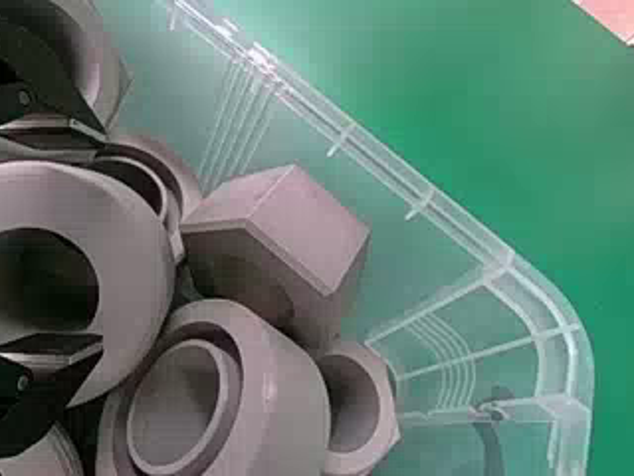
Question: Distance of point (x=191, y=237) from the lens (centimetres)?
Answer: 20.7

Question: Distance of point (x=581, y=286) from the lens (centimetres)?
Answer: 45.1

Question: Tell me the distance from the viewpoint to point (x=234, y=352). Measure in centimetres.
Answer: 18.4

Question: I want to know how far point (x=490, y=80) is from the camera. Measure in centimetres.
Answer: 58.4

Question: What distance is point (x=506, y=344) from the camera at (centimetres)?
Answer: 22.0

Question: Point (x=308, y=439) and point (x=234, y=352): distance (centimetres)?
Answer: 4.7

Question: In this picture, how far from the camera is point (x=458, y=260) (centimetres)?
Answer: 21.2

